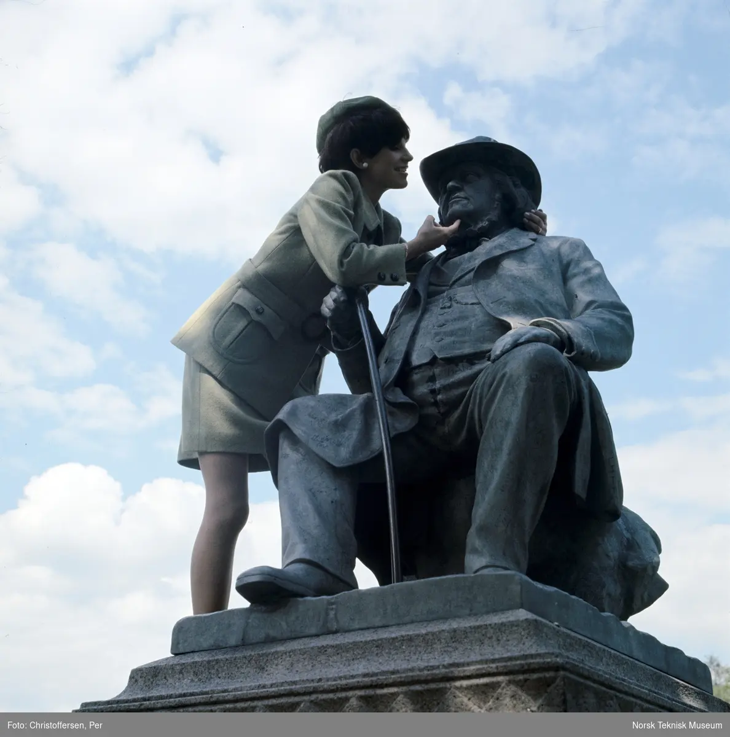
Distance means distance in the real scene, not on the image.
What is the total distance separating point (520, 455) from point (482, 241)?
1.44 metres

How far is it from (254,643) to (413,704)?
0.70 metres

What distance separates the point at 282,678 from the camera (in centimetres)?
340

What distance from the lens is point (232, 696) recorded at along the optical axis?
3.44m

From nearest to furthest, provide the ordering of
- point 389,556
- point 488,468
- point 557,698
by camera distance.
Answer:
point 557,698 < point 488,468 < point 389,556

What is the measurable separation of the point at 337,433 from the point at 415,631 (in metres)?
1.02

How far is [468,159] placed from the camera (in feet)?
16.3

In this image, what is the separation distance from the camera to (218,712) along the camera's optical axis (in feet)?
11.3

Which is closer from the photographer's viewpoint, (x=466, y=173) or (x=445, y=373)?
(x=445, y=373)

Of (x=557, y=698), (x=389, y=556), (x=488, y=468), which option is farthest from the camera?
(x=389, y=556)

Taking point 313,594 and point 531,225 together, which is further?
point 531,225

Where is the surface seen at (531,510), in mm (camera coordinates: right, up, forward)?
(520, -441, 3705)

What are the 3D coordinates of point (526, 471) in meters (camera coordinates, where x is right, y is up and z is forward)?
(0.50, -0.32, 3.69)

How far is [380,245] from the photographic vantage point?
186 inches

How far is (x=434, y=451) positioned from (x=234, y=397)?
1057 mm

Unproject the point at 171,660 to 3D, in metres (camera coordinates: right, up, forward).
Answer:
(-0.61, -0.93, 3.77)

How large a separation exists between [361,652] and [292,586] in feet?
1.39

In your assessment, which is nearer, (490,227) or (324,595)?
(324,595)

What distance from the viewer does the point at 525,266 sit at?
15.0 feet

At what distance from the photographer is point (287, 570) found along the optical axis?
3740mm

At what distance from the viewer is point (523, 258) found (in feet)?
15.2

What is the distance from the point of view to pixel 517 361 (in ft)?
12.4

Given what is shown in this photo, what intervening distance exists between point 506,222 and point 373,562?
154 centimetres
